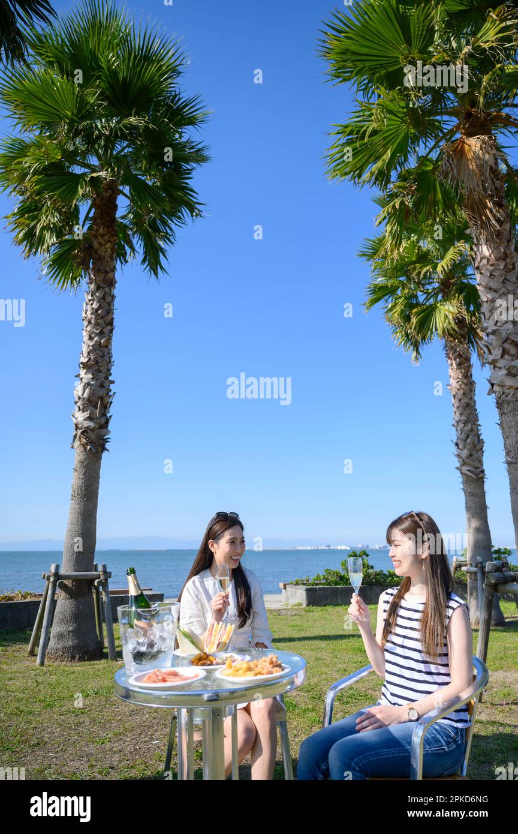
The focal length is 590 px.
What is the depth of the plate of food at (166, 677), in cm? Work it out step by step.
Opposite edges: (128, 681), (205, 674)
Actual span ~ 31.7 cm
Apparent span = sqrt((205 - 128)**2 + (681 - 674)**2) = 77 px
Depth = focal length * actual span / apparent span = 590 * 31.7 / 77 = 242.9 cm
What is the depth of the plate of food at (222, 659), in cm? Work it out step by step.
Opposite edges: (187, 661), (250, 658)
Actual span ~ 29.4 cm
Apparent span = sqrt((250 - 187)**2 + (661 - 658)**2) = 63 px
Depth = focal length * actual span / apparent span = 590 * 29.4 / 63 = 275.3 cm
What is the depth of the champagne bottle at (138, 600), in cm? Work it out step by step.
Opposite edges: (128, 568), (132, 626)
Actual span ~ 27.8 cm
Apparent span = sqrt((132 - 128)**2 + (626 - 568)**2) = 58 px
Depth = focal length * actual span / apparent span = 590 * 27.8 / 58 = 282.8 cm
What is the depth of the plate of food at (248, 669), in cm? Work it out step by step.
Opposite edges: (217, 675), (287, 667)
Actual span ~ 29.8 cm
Apparent span = sqrt((287 - 217)**2 + (675 - 667)**2) = 70 px
Depth = focal length * actual span / apparent span = 590 * 29.8 / 70 = 251.2 cm
